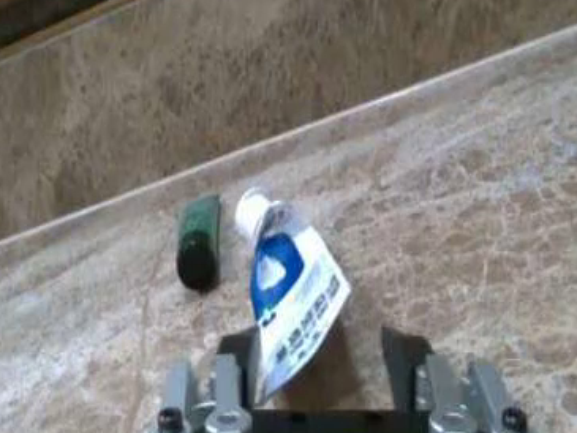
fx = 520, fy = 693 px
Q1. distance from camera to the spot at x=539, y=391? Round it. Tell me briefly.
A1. 19 centimetres, roughly.

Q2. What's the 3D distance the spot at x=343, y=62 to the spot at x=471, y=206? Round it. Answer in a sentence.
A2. My estimate is 18 centimetres.

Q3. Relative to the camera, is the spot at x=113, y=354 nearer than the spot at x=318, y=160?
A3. Yes.

